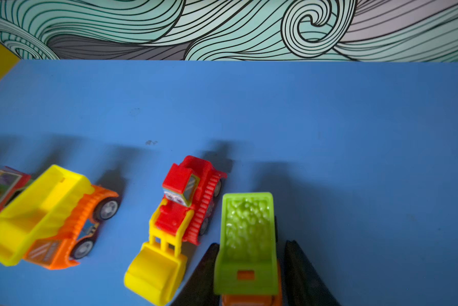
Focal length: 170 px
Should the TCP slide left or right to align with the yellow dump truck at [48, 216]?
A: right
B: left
B

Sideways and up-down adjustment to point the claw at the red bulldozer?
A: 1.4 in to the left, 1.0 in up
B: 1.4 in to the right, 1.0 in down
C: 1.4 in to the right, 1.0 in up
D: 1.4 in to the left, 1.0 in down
A

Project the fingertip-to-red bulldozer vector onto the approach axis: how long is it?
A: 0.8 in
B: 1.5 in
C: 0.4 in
C

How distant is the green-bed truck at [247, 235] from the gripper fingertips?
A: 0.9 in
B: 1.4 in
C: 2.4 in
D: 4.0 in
A

